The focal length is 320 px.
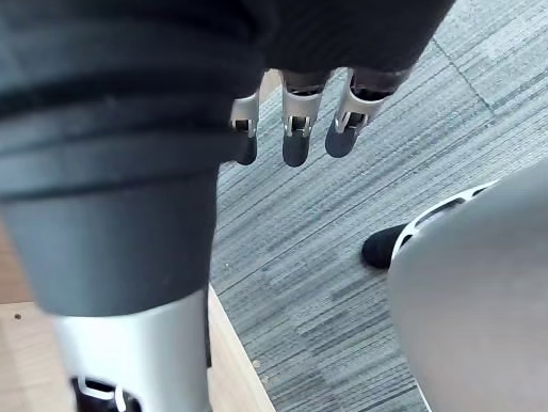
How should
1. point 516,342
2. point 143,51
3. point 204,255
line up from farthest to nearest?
point 516,342 → point 204,255 → point 143,51

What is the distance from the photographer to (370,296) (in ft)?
1.923

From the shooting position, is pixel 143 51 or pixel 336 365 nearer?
pixel 143 51

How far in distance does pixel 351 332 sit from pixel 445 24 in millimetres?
583

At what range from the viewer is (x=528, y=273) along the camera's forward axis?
113 mm

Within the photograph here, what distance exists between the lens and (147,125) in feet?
0.165

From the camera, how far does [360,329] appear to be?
0.581 meters

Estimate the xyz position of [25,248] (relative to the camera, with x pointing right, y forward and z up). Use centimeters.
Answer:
(-4.5, 5.4, -0.7)

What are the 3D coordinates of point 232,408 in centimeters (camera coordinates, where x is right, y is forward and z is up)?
(-7.6, 56.3, -37.7)

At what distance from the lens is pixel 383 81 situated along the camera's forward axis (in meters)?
0.114

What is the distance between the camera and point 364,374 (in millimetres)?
566

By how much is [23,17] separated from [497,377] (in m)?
0.160

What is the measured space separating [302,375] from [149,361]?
24.30 inches

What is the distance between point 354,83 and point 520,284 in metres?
0.094

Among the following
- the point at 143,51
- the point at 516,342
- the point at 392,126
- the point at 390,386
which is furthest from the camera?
the point at 392,126

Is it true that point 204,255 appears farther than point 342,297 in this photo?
No

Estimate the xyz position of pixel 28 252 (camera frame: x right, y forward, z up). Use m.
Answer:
(-0.044, 0.053, -0.008)

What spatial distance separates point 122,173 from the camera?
50mm

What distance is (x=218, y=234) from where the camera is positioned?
694mm

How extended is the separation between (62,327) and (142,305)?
0.017m

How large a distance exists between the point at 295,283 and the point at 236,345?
0.576 ft

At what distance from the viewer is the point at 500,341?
0.380 ft

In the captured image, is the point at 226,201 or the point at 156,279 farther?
the point at 226,201
